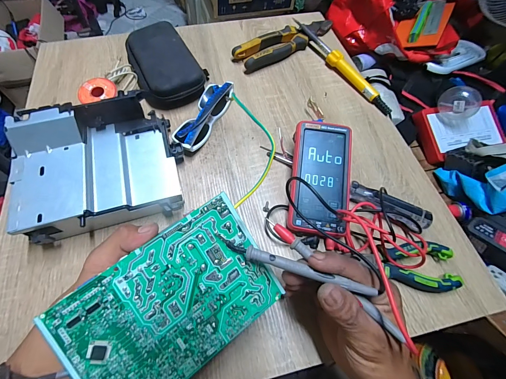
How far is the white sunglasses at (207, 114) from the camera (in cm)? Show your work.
Edges: (231, 82), (183, 149)
Actual span parallel to the image plane ≈ 13.1 cm
Span in pixels = √((231 - 183)² + (149 - 82)²) = 82 px
Focal length ≈ 270 px
Depth = focal length · actual span / span in pixels = 270 · 13.1 / 82 = 43.1 cm
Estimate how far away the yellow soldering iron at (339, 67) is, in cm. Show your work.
Edges: (294, 19), (391, 116)
Actual span parallel to the image plane ≈ 25.7 cm
Span in pixels = √((391 - 294)² + (116 - 19)²) = 137 px
Depth = focal length · actual span / span in pixels = 270 · 25.7 / 137 = 50.6 cm
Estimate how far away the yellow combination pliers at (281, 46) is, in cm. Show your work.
Edges: (232, 61), (330, 22)
Actual span parallel to the image plane ≈ 21.0 cm
Span in pixels = √((330 - 232)² + (61 - 22)²) = 105 px
Depth = focal length · actual span / span in pixels = 270 · 21.0 / 105 = 54.0 cm
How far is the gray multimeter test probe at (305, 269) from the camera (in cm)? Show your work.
Edges: (218, 237), (379, 293)
Actual span parallel to the image plane ≈ 14.9 cm
Span in pixels = √((379 - 218)² + (293 - 237)²) = 170 px
Depth = focal length · actual span / span in pixels = 270 · 14.9 / 170 = 23.7 cm
